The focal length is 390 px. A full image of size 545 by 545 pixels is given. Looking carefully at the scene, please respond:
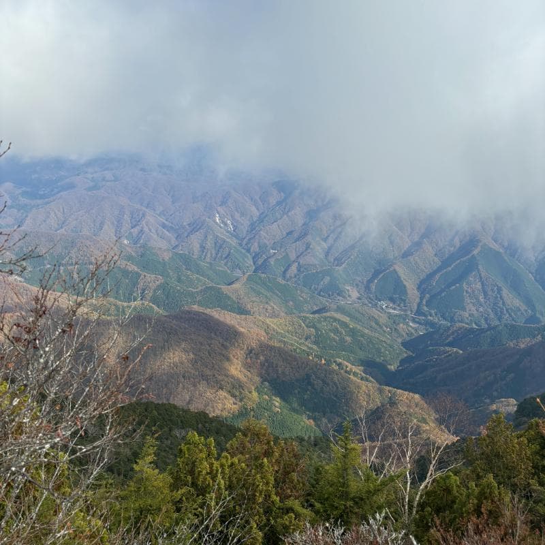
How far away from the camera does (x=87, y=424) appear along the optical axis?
28.2ft

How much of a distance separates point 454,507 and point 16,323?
25.6 m

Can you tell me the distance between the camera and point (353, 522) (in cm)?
2559

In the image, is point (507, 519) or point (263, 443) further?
point (263, 443)

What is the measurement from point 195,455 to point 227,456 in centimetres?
294

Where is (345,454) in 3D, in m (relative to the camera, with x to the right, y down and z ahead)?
(5.22, 12.99, 27.84)

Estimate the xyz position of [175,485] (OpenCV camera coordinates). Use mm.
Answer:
(-7306, 16023, 29391)

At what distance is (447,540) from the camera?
15.4m

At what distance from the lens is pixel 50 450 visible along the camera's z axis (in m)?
9.70

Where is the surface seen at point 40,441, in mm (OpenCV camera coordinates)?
(-4432, 3234, 7461)

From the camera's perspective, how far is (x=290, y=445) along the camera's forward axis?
41.8 metres

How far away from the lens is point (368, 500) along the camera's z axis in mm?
26422

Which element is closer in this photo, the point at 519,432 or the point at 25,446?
the point at 25,446

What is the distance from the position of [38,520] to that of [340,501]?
20.9 m

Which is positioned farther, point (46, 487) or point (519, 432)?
point (519, 432)

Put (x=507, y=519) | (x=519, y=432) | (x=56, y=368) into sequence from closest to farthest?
(x=56, y=368) < (x=507, y=519) < (x=519, y=432)

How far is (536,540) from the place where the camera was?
13.6 m

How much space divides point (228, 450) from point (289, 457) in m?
6.24

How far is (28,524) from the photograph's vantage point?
9047mm

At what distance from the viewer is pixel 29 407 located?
746 centimetres

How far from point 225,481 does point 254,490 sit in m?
2.20

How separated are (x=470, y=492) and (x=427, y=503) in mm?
2989

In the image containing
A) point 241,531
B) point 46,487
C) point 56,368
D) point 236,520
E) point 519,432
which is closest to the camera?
point 46,487
